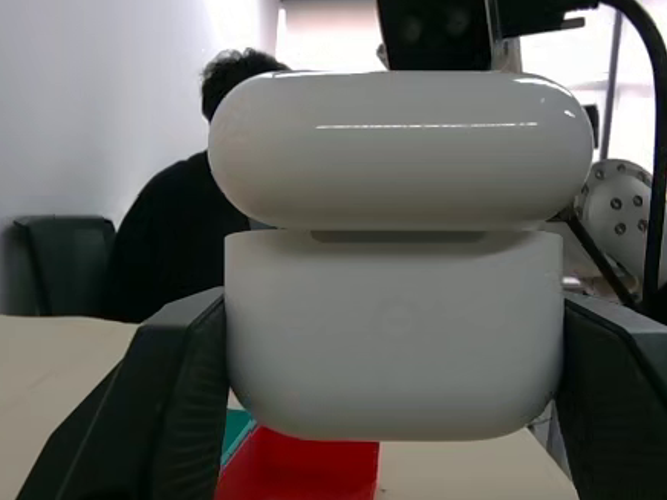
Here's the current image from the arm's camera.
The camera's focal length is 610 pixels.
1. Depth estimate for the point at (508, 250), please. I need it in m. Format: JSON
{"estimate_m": 0.085}
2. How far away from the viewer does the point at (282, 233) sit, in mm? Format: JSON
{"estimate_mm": 90}
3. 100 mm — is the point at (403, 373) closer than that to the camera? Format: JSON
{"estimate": true}
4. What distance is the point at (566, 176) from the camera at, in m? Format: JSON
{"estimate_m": 0.078}
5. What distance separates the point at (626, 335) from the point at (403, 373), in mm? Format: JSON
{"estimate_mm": 30}
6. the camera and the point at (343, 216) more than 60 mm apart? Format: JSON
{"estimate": true}
